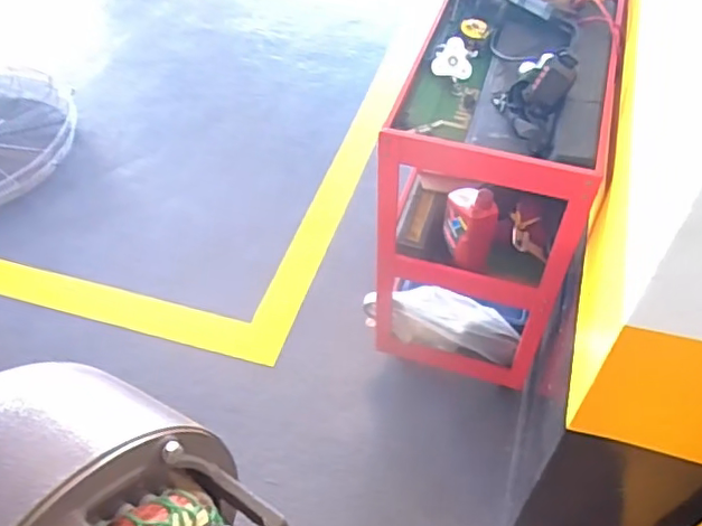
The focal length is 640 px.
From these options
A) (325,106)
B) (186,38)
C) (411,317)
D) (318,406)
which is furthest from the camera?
(186,38)

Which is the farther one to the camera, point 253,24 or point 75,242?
point 253,24

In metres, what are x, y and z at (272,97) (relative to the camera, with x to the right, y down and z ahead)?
(-0.273, -0.577, 2.239)

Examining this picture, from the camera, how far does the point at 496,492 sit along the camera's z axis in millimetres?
1360

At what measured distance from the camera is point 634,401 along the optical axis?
0.747m

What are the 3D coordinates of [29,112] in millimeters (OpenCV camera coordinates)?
(-1045, -490, 2112)

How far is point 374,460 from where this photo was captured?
147.6cm

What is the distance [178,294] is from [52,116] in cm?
80.3

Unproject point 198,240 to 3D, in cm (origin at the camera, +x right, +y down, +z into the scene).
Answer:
(-44.8, -6.8, 189.7)

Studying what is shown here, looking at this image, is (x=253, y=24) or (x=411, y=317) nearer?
(x=411, y=317)

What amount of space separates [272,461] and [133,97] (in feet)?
4.497

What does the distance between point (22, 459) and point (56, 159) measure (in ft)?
6.414

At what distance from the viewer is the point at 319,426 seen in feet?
5.102

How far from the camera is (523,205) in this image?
126.1 cm

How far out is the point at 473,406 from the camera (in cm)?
146.9

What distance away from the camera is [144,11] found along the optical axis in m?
2.516

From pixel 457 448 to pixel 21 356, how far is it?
1124 millimetres

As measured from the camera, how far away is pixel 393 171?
1.035 metres

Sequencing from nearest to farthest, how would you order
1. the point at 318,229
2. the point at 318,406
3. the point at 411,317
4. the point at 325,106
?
1. the point at 411,317
2. the point at 318,406
3. the point at 318,229
4. the point at 325,106

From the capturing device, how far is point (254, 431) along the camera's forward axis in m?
1.571

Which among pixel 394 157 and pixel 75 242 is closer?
pixel 394 157

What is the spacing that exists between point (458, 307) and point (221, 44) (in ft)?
5.116

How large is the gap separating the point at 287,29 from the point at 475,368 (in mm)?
1665
